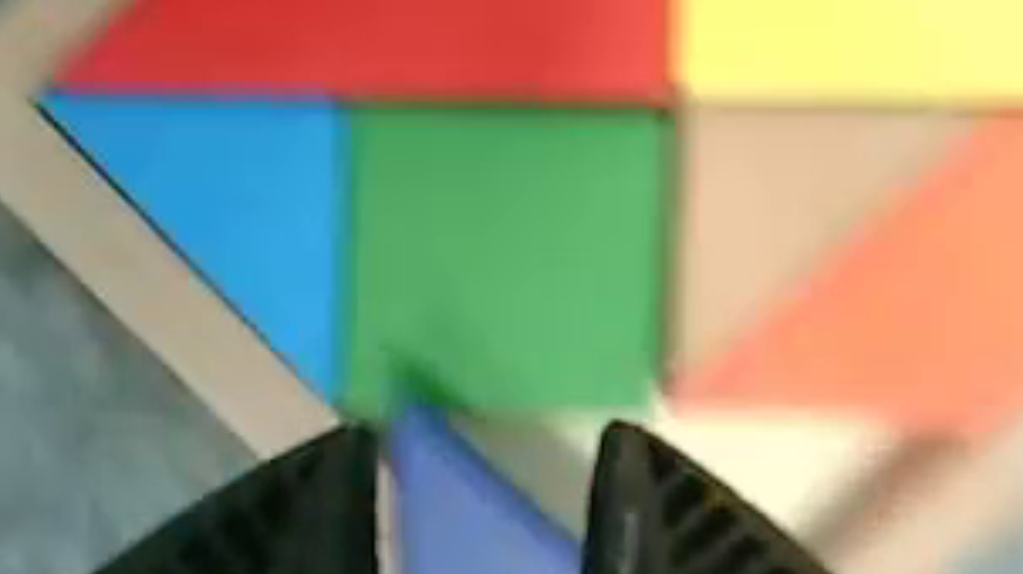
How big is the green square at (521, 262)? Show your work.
Real size ≈ 3.5 cm
Edge pixels: (351, 260), (662, 265)
Apparent size = sqrt((662 - 351)^2 + (265 - 260)^2) = 311 px
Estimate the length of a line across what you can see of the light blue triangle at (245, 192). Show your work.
Real size ≈ 2.4 cm
Edge pixels: (184, 252), (335, 107)
Apparent size = sqrt((335 - 184)^2 + (252 - 107)^2) = 209 px
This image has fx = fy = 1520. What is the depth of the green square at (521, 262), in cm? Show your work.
Depth = focal length * real size / apparent size = 1520 * 3.5 / 311 = 17.1 cm
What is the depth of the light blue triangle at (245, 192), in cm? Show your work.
Depth = focal length * real size / apparent size = 1520 * 2.4 / 209 = 17.5 cm
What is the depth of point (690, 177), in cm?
17.2
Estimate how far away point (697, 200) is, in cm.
17.2
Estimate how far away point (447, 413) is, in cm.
17.4
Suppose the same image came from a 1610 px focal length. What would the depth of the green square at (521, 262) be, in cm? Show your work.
Depth = focal length * real size / apparent size = 1610 * 3.5 / 311 = 18.1 cm
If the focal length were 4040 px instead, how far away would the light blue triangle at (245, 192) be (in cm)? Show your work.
Depth = focal length * real size / apparent size = 4040 * 2.4 / 209 = 46.4 cm
